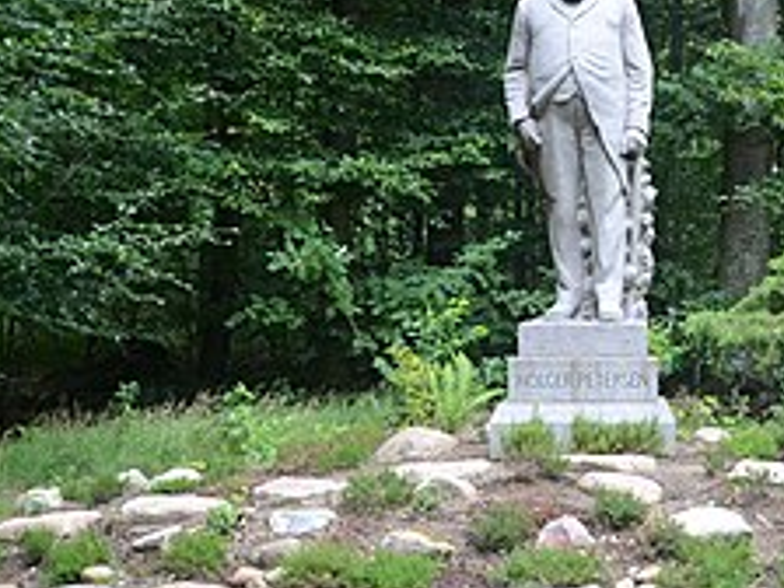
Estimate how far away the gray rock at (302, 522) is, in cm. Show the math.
Endpoints: (267, 522), (337, 518)
Actual size ≈ 31.1 cm
Size in pixels = √((337 - 267)² + (522 - 518)²) = 70 px
Focal length ≈ 1400 px
Depth = focal length × actual size / size in pixels = 1400 × 31.1 / 70 = 622.0 cm
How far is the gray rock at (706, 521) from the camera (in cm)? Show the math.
Endpoints: (673, 524), (746, 519)
Actual size ≈ 32.6 cm
Size in pixels = √((746 - 673)² + (524 - 519)²) = 73 px
Depth = focal length × actual size / size in pixels = 1400 × 32.6 / 73 = 625.2 cm
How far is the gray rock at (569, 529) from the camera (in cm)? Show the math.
Endpoints: (535, 538), (594, 538)
Actual size ≈ 25.8 cm
Size in pixels = 594 - 535 = 59 px
Depth = focal length × actual size / size in pixels = 1400 × 25.8 / 59 = 612.2 cm
